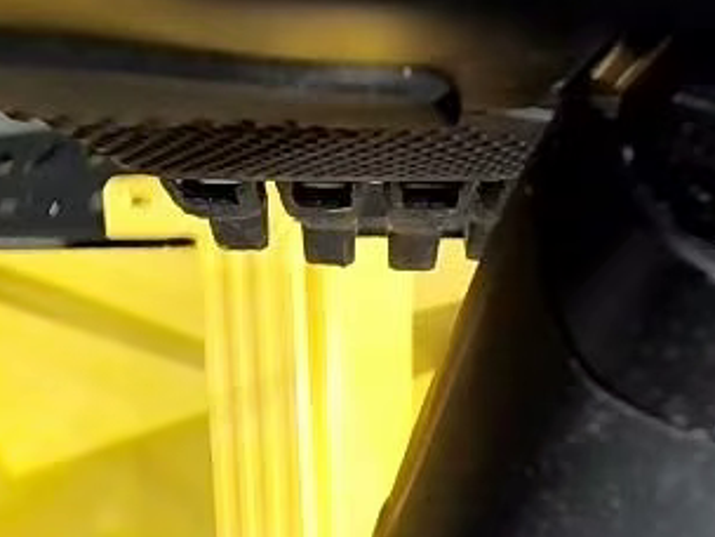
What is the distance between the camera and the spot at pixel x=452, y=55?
Looks like 5.8 cm.
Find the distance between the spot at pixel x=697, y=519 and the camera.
The depth is 6.0 cm.
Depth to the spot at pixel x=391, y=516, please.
Roughly 8.2 cm from the viewpoint.
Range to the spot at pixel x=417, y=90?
I'd say 6.2 cm.
